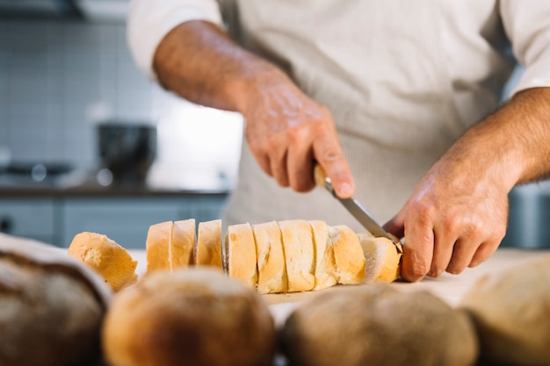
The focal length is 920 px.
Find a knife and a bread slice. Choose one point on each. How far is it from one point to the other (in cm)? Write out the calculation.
Knife: pixel (355, 209), depth ≈ 107.9 cm
Bread slice: pixel (270, 258), depth ≈ 97.6 cm
Difference across the image ≈ 11.0 cm
Depth difference = 107.9 - 97.6 = 10.3 cm
Straight-line distance = √(difference across the image² + depth difference²) = √(11.0² + 10.3²) = 15.1 cm
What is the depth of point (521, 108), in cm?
115.2
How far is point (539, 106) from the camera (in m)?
1.152
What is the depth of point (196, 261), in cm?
97.5
